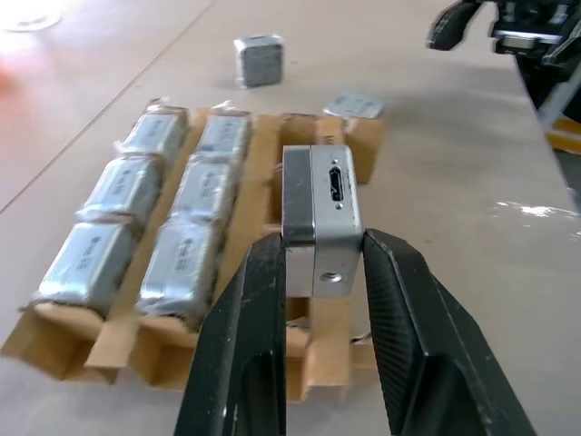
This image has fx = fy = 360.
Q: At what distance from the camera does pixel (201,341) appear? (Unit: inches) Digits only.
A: 2.5
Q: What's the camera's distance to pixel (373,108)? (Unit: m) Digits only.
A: 0.293
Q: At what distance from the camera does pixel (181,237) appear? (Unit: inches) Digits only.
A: 6.3
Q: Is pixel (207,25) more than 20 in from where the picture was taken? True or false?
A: false
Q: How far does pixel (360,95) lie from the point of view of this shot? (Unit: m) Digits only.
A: 0.306
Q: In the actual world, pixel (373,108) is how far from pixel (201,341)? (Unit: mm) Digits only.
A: 269
